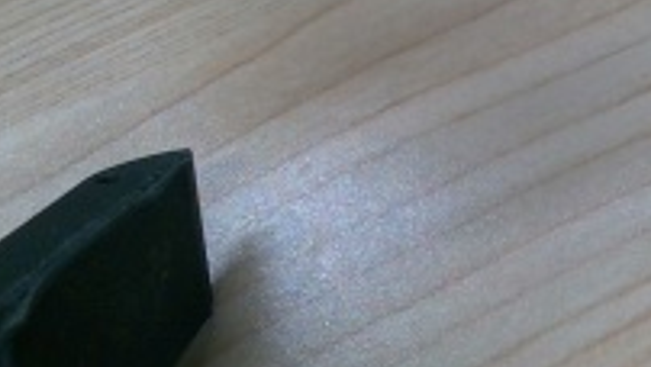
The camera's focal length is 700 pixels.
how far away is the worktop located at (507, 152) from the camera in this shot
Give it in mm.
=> About 135 mm
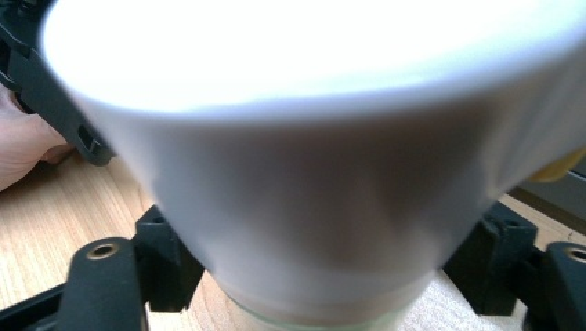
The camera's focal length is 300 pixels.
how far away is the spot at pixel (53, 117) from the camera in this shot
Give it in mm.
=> About 111 mm
